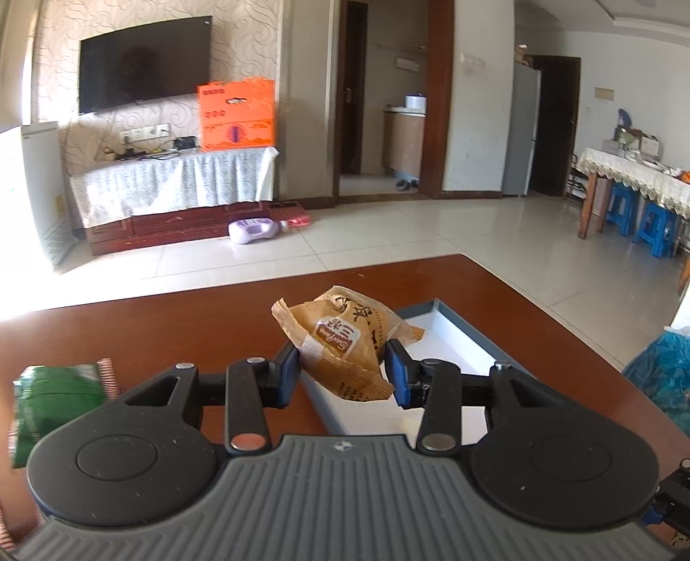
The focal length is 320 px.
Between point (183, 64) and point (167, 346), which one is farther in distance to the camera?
point (183, 64)

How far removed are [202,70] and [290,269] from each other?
142.6cm

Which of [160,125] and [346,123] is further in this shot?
[346,123]

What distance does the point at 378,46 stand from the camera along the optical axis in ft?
10.197

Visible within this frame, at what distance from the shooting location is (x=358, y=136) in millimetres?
3558

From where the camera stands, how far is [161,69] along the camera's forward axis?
59.01 inches

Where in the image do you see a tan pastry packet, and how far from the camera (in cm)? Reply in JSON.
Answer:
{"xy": [345, 340], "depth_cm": 12.5}

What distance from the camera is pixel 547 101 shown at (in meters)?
3.542

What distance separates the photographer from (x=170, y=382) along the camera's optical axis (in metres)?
0.085

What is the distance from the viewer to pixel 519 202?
3.028 m

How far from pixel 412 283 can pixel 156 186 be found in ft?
5.368

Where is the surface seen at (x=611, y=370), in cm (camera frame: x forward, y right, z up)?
(28.8, 33.3, -12.4)

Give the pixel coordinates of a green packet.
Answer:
(60, 396)

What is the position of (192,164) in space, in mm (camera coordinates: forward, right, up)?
(1547, -830, 578)

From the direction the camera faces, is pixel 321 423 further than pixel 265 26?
No

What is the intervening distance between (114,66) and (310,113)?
4.720 ft

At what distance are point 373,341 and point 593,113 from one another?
4.927 m

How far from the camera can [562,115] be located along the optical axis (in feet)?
11.171

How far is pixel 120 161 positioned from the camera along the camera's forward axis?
1.554 metres
